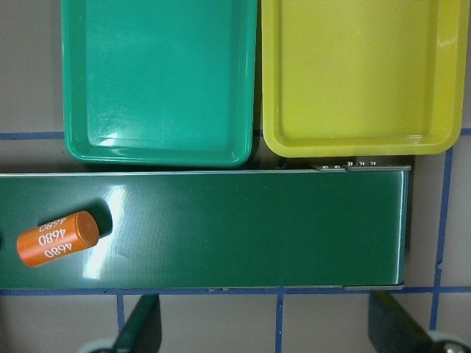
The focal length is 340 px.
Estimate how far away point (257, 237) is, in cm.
43.5
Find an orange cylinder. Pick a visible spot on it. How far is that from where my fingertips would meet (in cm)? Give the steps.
Where the fingertips would meet: pixel (262, 299), depth ≈ 16.0 cm
Orange cylinder: pixel (69, 234), depth ≈ 40.6 cm
Ahead = object depth − fingertip depth = 40.6 − 16.0 = 24.6 cm
Right of the fingertips ≈ -21.1 cm
Down from the fingertips ≈ 1.2 cm
Straight-line distance = √(ahead² + right² + down²) = √(24.6² + (-21.1)² + 1.2²) = 32.4 cm
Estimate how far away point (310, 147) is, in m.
0.458
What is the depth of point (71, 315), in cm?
52.9
